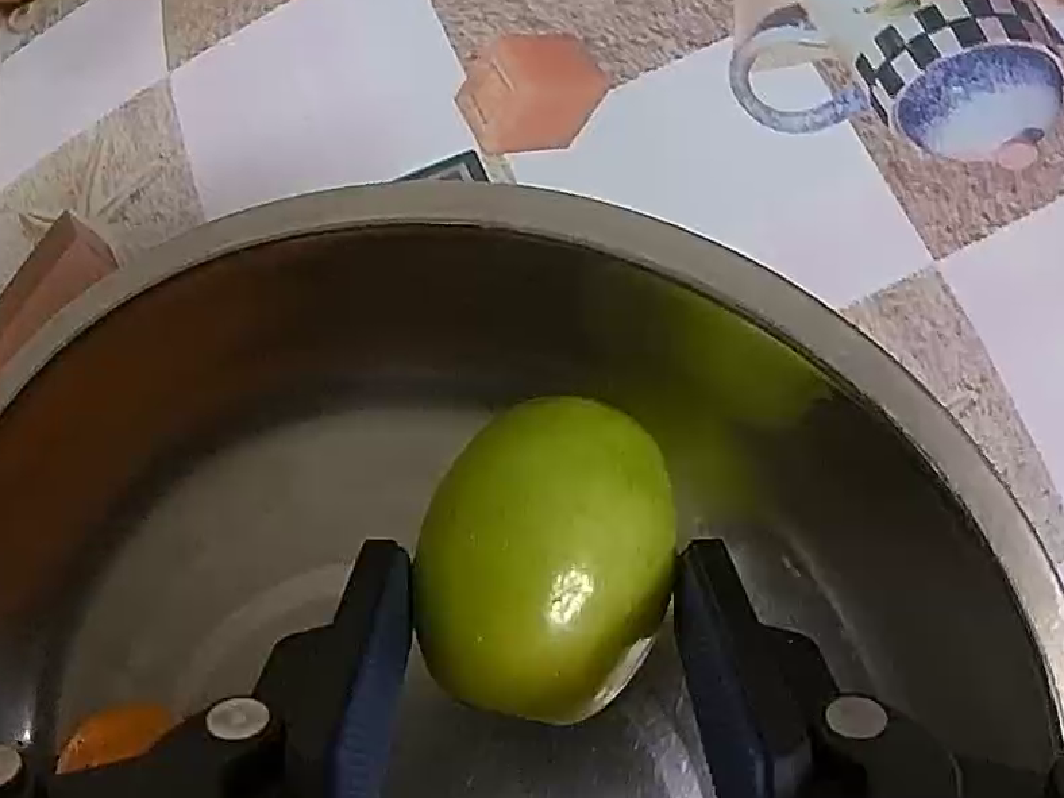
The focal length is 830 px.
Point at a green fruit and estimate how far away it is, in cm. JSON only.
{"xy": [542, 566], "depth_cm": 10.4}
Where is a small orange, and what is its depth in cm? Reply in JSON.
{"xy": [122, 731], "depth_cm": 13.0}
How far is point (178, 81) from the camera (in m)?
0.181
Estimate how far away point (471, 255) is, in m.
0.131
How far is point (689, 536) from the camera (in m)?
0.134
